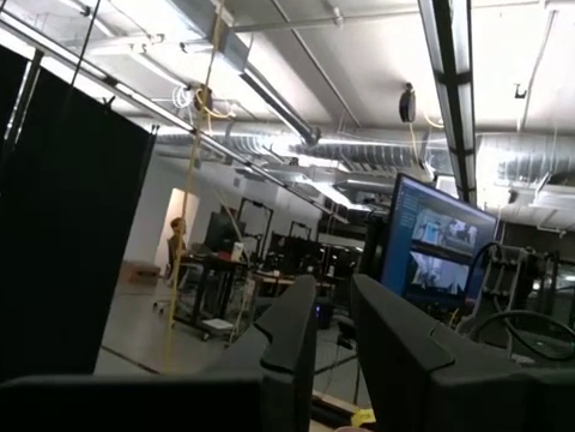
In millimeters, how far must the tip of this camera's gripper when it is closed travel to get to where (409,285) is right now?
1288

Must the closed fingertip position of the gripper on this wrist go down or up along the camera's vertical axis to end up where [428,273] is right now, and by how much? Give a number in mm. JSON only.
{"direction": "down", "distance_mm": 184}

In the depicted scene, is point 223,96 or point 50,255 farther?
point 223,96

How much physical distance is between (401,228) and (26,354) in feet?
6.858

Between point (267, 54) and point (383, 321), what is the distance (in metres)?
4.120

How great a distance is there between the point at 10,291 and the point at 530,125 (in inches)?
168.98

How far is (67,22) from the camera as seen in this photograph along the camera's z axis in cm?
343.1

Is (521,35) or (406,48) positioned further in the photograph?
(406,48)

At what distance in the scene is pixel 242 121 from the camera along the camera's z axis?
5516 mm

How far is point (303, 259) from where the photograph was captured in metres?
5.638

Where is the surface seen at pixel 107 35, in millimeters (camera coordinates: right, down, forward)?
(-1630, -1629, 3525)

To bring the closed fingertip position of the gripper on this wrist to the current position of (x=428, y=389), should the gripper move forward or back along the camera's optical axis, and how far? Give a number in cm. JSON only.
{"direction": "back", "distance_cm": 5.1}

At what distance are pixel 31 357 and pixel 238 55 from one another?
2.806 m

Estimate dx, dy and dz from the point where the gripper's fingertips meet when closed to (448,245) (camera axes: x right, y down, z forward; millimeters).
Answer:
(597, 91, 1342)

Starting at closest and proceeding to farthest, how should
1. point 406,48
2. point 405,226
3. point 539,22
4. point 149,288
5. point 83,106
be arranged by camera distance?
1. point 405,226
2. point 83,106
3. point 539,22
4. point 406,48
5. point 149,288

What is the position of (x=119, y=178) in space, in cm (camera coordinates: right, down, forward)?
(-102.6, -23.0, 237.8)

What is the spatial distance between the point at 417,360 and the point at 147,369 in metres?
3.699

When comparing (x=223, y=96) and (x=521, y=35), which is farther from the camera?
(x=223, y=96)

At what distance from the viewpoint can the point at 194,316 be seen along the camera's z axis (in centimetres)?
504.8

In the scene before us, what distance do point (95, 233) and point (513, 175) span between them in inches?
144.29

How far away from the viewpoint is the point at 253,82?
3.987 metres

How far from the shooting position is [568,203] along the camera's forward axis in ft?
14.159

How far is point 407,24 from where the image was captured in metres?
2.975

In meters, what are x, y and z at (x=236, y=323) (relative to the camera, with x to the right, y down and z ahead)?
(-0.664, 1.399, 5.053)

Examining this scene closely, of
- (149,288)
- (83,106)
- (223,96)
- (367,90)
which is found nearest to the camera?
(83,106)

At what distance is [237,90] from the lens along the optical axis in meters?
4.653

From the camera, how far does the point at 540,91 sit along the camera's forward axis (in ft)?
10.441
